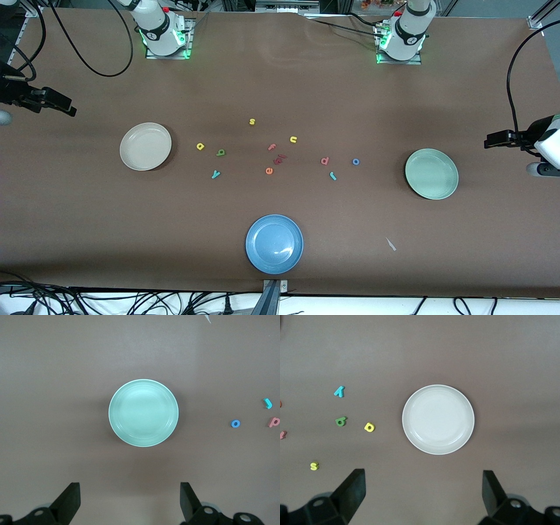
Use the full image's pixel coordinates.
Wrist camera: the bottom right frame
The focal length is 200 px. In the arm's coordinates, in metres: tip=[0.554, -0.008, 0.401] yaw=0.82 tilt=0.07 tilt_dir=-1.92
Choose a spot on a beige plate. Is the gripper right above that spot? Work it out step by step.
Beige plate: at (437, 420)
Where the gripper would land: (443, 402)
Error right in the picture ≈ -0.017 m
Error up in the picture ≈ -0.051 m
Picture right, in the arm's axes = (cos(yaw), sin(yaw)) = (cos(0.82), sin(0.82)) = (0.682, 0.731)
Picture up, in the arm's axes = (-sin(yaw), cos(yaw)) = (-0.731, 0.682)
Move = error right · picture right + error up · picture up = -0.017 · (0.682, 0.731) + (-0.051) · (-0.731, 0.682) = (0.026, -0.047) m
Target = tip + move = (0.554, -0.008) + (0.026, -0.047) = (0.580, -0.055) m
Length of the move = √(0.026² + (-0.047)²) = 0.054 m
Lined up (within 0.02 m)? 0.054 ≥ 0.02, so no
